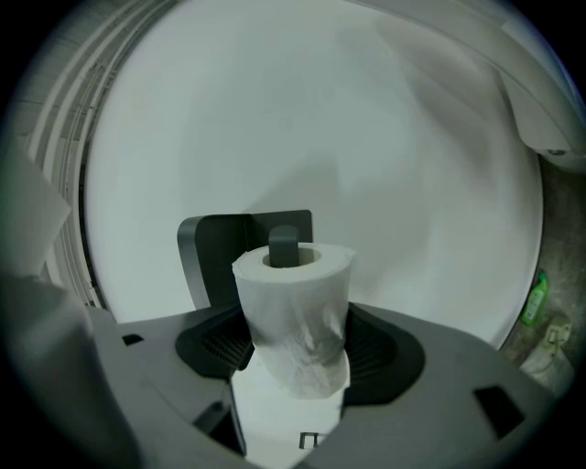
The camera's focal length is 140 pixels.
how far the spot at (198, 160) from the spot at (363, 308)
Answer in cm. 28.7
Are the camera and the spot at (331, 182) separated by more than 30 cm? no
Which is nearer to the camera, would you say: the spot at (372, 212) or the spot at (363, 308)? spot at (363, 308)
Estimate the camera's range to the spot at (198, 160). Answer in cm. 18.8
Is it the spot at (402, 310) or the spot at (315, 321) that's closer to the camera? spot at (315, 321)
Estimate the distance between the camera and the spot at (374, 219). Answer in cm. 16.2
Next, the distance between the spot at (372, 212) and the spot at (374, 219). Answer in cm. 1.0
